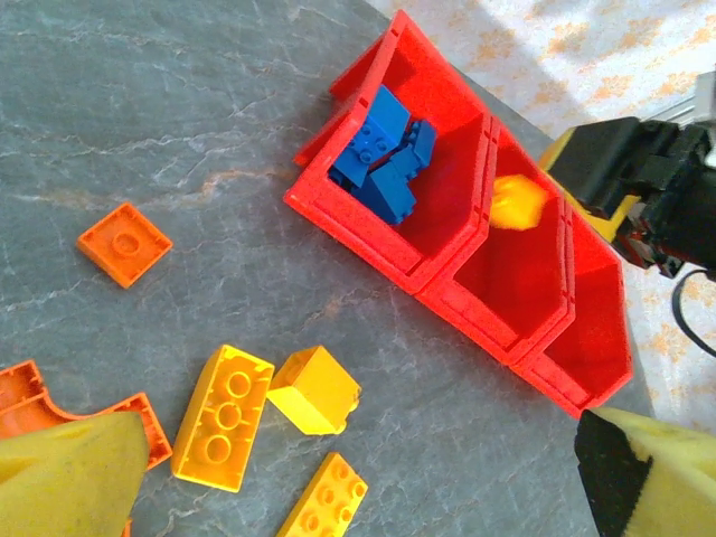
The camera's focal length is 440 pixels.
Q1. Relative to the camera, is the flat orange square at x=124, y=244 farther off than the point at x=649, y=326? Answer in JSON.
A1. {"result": false}

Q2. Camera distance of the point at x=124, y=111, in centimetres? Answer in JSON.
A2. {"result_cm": 25.2}

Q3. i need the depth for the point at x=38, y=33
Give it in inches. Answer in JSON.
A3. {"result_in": 9.2}

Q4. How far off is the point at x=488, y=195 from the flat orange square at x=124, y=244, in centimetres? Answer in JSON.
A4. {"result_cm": 24.9}

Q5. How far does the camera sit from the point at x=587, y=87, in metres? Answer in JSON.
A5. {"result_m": 0.645}

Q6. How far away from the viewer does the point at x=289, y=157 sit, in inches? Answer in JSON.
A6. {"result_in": 12.7}

